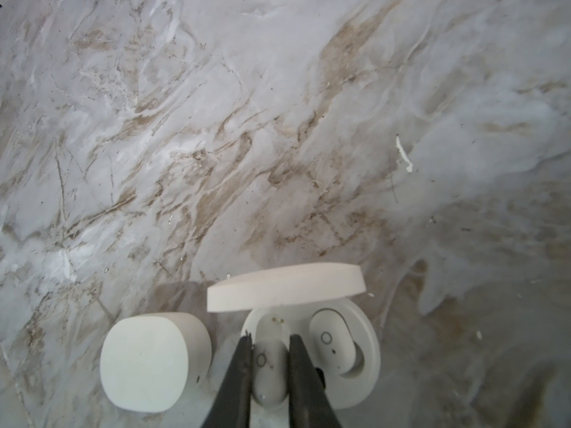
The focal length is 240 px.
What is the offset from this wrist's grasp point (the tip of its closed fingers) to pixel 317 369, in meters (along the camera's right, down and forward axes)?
(0.020, 0.009, 0.004)

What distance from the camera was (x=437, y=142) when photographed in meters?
0.118

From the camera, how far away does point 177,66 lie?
7.41 inches

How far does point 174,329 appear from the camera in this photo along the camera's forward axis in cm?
11.4

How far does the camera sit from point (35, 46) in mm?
282

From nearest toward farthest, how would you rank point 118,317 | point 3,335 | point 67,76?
1. point 118,317
2. point 3,335
3. point 67,76

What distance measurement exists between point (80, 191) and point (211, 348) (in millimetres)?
177

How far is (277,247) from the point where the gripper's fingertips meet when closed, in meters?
0.050

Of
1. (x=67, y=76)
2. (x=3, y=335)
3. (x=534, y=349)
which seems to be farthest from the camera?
(x=67, y=76)

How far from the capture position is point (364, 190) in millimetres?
124

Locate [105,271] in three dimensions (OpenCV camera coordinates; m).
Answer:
(-0.133, 0.040, 0.169)

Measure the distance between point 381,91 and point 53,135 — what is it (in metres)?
0.303

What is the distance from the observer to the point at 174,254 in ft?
0.501

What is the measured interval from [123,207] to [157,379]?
4.74 inches

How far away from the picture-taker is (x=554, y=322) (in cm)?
9.4

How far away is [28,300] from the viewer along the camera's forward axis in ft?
0.626

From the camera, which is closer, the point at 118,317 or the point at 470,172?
the point at 470,172

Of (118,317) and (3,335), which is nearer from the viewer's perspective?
(118,317)

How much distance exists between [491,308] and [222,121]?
0.168m

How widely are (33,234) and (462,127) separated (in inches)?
13.08

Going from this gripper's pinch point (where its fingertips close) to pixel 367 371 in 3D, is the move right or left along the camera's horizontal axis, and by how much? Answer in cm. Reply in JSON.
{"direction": "right", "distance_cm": 3.8}

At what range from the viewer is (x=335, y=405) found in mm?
95

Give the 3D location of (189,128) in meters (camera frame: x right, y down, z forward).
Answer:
(-0.070, -0.059, 0.170)

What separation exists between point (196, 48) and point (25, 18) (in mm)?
347

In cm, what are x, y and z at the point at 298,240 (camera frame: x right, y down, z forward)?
(0.6, 1.3, 13.0)

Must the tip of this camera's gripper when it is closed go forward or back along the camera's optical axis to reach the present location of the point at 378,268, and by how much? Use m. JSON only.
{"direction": "forward", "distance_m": 0.020}

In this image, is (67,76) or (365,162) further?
(67,76)
